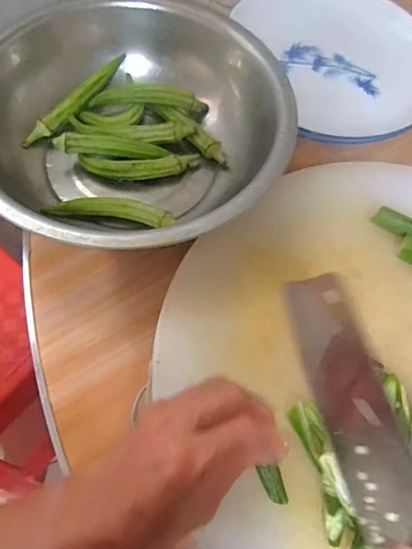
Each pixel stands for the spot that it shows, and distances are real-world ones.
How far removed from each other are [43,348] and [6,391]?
0.942ft

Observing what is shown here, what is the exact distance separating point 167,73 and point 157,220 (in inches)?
7.54

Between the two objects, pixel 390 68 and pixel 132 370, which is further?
pixel 390 68

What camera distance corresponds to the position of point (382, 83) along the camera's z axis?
510mm

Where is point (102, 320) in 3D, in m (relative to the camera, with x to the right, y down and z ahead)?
(-0.092, 0.041, 0.385)

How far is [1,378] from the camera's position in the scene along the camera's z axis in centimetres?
59.9

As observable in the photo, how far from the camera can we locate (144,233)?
1.111 ft

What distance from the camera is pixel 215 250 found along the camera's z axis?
1.255 feet

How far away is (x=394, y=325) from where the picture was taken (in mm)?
383

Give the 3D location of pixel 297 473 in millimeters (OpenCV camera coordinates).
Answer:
(66, 145, 319)

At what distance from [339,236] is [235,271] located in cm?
10.2

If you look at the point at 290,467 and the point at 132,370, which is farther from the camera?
the point at 132,370

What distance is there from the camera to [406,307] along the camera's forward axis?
1.284ft

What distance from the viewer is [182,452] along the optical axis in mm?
245

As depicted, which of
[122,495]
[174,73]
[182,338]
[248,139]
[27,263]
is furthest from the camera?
[174,73]

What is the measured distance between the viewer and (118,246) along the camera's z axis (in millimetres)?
331

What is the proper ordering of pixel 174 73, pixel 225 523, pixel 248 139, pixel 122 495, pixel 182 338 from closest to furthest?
pixel 122 495 < pixel 225 523 < pixel 182 338 < pixel 248 139 < pixel 174 73

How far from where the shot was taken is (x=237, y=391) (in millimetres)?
276

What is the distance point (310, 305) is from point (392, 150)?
0.957ft

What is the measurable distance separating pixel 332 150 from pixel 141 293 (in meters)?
0.265

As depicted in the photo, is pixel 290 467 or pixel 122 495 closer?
pixel 122 495

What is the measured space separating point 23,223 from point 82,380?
136 millimetres

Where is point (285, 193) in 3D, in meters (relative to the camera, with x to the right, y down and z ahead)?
(0.072, -0.073, 0.407)
